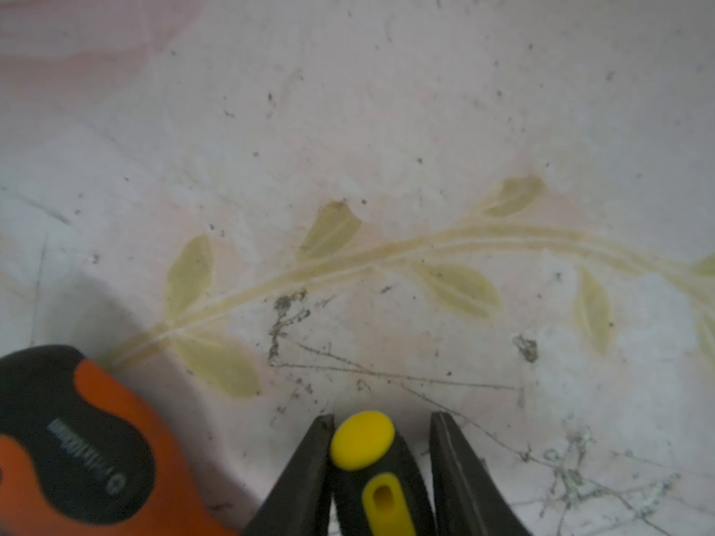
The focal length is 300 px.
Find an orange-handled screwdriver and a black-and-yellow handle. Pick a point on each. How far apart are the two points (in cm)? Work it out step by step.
Orange-handled screwdriver: at (71, 456), depth: about 7.1 cm
Black-and-yellow handle: at (378, 484), depth: about 7.3 cm
Offset in the image plane: about 7.3 cm
Depth offset = 7.3 - 7.1 = 0.2 cm
Straight-line distance = sqrt(offset in the image plane^2 + depth offset^2) = sqrt(7.3^2 + 0.2^2) = 7.3 cm
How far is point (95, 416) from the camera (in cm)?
7.6
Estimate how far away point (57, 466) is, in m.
0.069
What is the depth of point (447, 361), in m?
0.097
